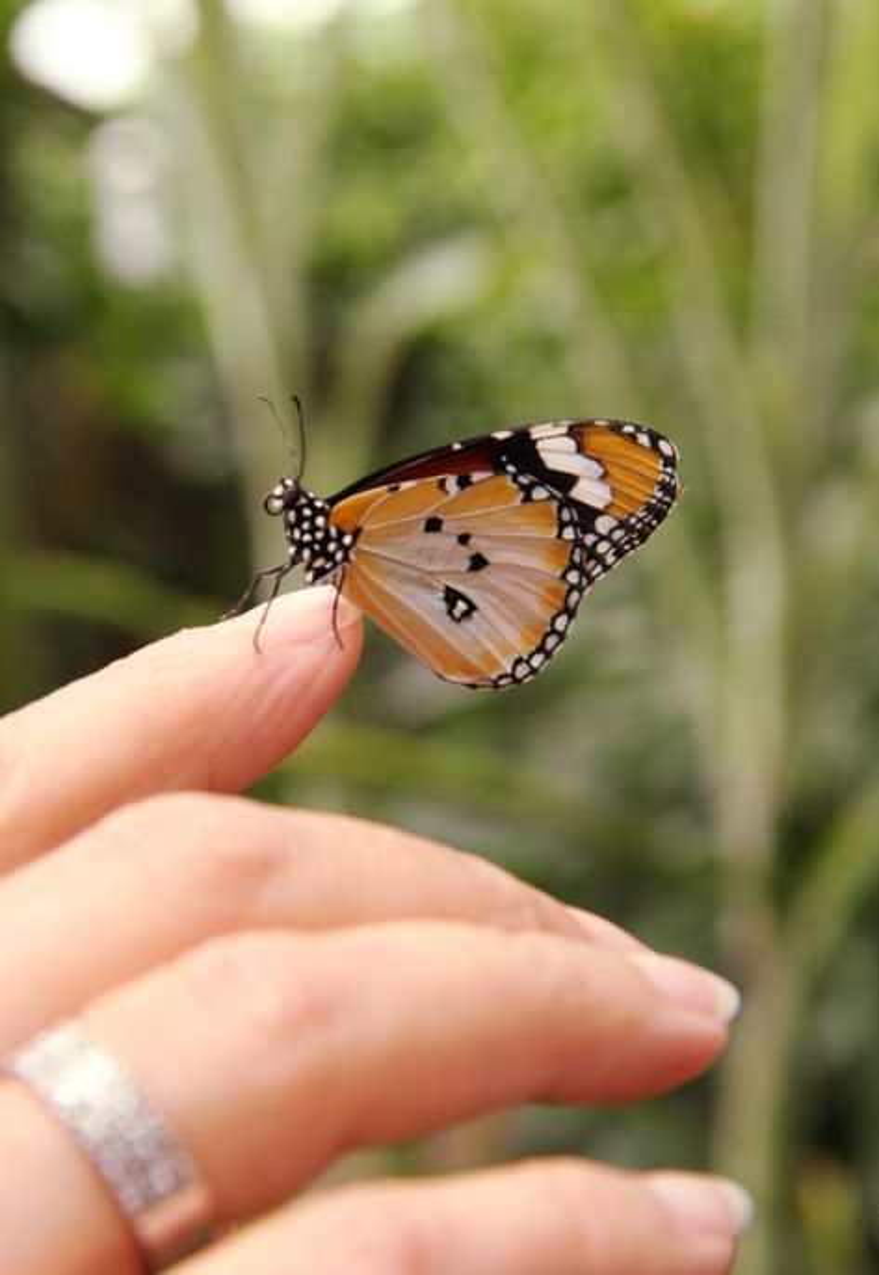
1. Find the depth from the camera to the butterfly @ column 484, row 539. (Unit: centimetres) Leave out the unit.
23.0
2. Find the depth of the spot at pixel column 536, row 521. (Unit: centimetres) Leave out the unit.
23.4
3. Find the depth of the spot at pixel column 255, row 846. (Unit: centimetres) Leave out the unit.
17.9
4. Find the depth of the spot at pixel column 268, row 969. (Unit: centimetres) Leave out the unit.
17.1
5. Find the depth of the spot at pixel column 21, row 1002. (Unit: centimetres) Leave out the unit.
17.3
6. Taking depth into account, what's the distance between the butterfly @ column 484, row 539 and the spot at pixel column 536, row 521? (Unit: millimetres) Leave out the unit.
7
